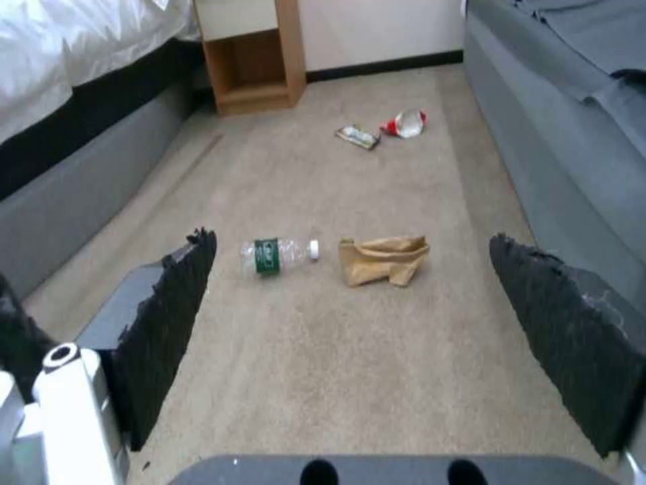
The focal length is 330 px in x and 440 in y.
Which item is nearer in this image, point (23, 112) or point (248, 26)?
point (23, 112)

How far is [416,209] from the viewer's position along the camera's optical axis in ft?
2.852

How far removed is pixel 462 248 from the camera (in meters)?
0.742

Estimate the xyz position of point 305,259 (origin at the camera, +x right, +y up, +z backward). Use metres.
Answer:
(-0.044, -0.031, -0.796)

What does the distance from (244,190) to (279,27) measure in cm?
69.6

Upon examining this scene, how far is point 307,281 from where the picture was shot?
74.2 cm

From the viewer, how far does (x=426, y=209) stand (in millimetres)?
862

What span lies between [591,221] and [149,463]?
717 mm

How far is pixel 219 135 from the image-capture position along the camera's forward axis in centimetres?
148.9

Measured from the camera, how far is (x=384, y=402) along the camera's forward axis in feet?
1.719

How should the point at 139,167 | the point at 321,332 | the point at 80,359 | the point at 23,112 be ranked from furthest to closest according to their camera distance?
1. the point at 139,167
2. the point at 23,112
3. the point at 321,332
4. the point at 80,359

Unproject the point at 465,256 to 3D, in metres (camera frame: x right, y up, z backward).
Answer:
(0.314, -0.024, -0.720)

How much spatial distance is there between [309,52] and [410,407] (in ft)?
5.271

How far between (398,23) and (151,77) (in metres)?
1.162

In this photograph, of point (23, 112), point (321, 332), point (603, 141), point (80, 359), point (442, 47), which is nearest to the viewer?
point (80, 359)

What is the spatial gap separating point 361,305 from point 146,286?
605 mm

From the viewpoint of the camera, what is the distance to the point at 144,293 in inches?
3.29

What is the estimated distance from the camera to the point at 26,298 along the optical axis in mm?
856

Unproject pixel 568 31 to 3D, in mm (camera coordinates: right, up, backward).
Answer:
(429, 275, -569)

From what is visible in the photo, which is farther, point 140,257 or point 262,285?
point 140,257

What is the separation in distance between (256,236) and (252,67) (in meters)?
1.162

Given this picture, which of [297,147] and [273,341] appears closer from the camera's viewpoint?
[273,341]

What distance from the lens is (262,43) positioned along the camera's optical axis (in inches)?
68.20
